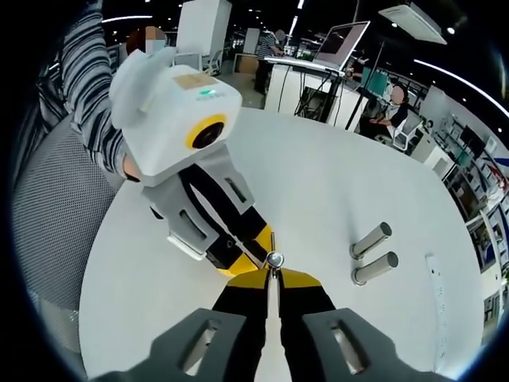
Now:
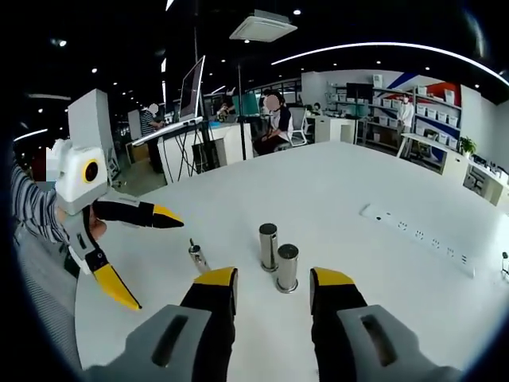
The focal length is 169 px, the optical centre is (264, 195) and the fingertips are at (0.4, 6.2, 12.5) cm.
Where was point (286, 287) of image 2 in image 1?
[358, 279]
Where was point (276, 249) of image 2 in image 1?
[381, 249]
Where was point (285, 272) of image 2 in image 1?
[370, 271]
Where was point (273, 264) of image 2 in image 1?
[360, 255]
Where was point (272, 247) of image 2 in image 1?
[375, 244]
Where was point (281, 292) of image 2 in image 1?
[352, 280]
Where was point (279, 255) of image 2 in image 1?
[386, 258]
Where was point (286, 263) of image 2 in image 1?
[381, 266]
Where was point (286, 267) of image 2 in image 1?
[376, 268]
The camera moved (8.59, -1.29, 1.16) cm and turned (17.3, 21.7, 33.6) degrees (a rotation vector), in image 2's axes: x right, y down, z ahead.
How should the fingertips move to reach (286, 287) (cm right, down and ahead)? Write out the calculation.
Match in image 1: (358, 279)
Lens distortion: too large to triangulate
Estimated depth ≈ 16.6 cm
Right of the camera ≈ 2.4 cm
Down from the camera ≈ 10.3 cm
From the fingertips = (right, down, depth) - fingertips = (2.4, 10.3, 16.6) - (0.4, 6.2, 12.5) = (2.0, 4.1, 4.1) cm
Would the fingertips close on that exact spot? no
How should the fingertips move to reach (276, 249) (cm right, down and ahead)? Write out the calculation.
Match in image 1: (381, 249)
Lens distortion: too large to triangulate
Estimated depth ≈ 18.6 cm
Right of the camera ≈ 1.3 cm
Down from the camera ≈ 6.2 cm
From the fingertips = (right, down, depth) - fingertips = (1.3, 6.2, 18.6) - (0.4, 6.2, 12.5) = (0.9, 0.0, 6.1) cm
Would the fingertips close on that exact spot? no
